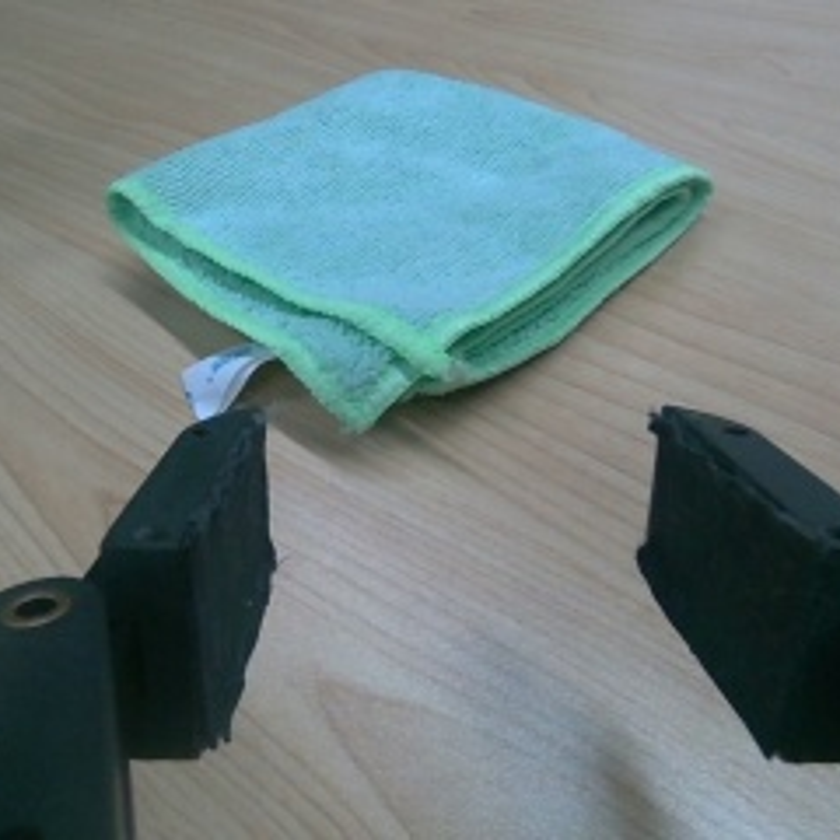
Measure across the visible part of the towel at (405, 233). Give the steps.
Actual span ~ 13.2 cm
Edge pixels: (212, 314), (632, 140)
Span in the image = sqrt((632 - 212)**2 + (314 - 140)**2) = 455 px
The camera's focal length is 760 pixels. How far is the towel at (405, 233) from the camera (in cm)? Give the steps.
Depth = focal length * actual span / span in the image = 760 * 13.2 / 455 = 22.0 cm
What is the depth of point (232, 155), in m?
0.229
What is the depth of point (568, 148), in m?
0.224
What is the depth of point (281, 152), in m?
0.233
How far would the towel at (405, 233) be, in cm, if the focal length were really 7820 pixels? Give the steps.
Depth = focal length * actual span / span in the image = 7820 * 13.2 / 455 = 226.9 cm
